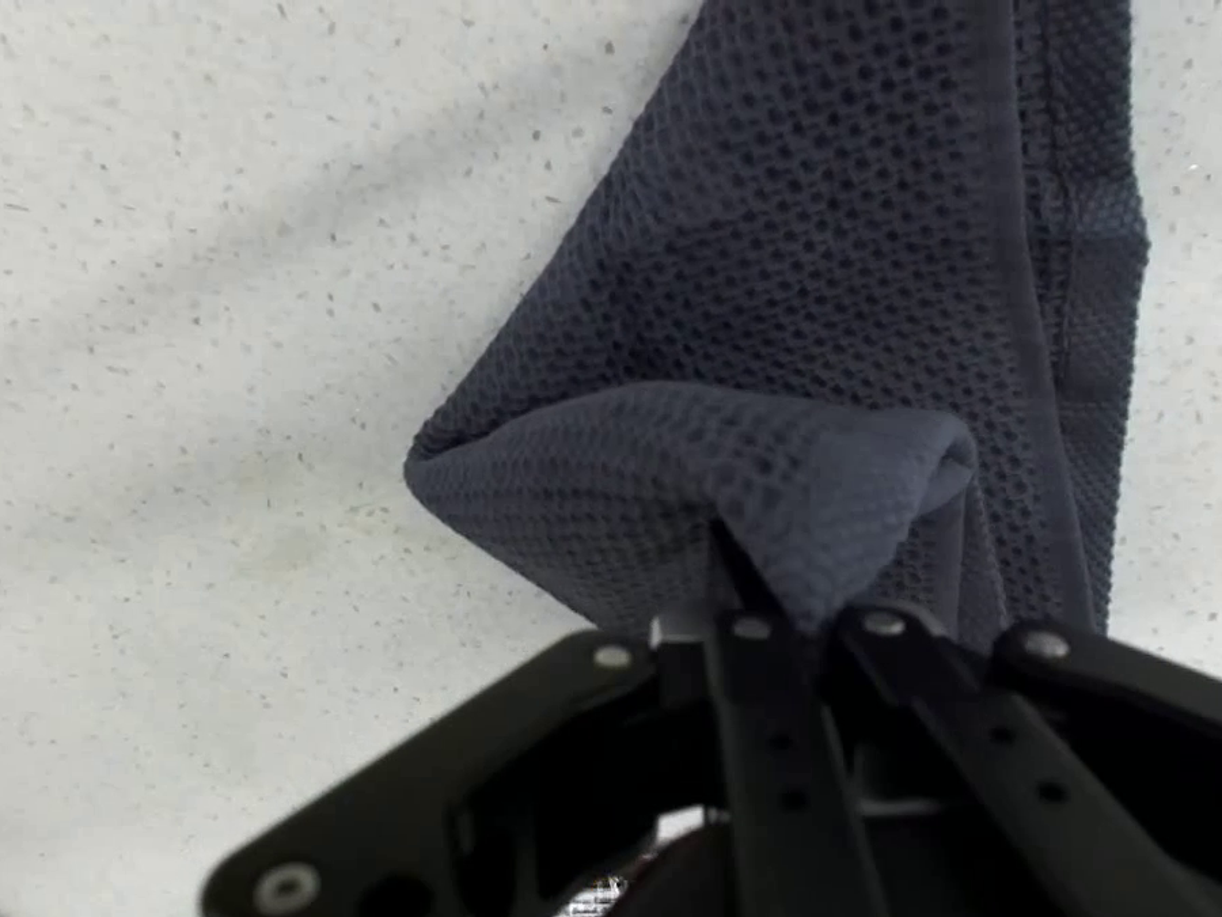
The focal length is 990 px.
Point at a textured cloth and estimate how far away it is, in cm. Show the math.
Location: (809, 355)
Edges: (517, 309), (1133, 321)
Apparent size = sqrt((1133 - 517)**2 + (321 - 309)**2) = 616 px
Physical size ~ 14.9 cm
Distance from the camera = focal length * physical size / apparent size = 990 * 14.9 / 616 = 23.9 cm
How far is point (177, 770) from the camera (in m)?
0.401
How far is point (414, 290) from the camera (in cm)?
26.7
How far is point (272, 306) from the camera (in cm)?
27.5
